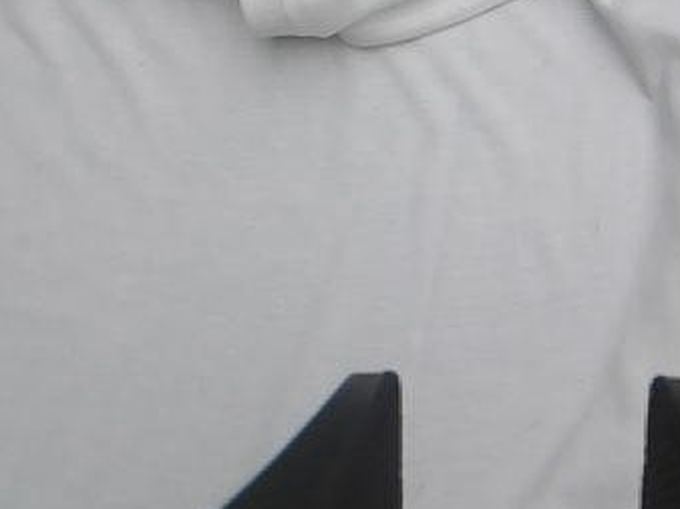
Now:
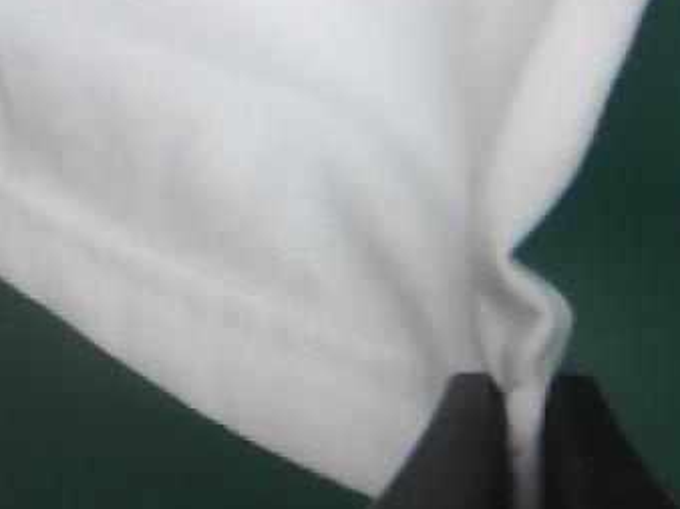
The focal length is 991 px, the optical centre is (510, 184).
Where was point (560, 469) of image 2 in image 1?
on the gripper
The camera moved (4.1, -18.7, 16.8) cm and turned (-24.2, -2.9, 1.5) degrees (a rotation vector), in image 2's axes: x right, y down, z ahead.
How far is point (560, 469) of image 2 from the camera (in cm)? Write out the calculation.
In image 1: it moves with the camera, so can't triangulate
Depth ≈ 9.5 cm
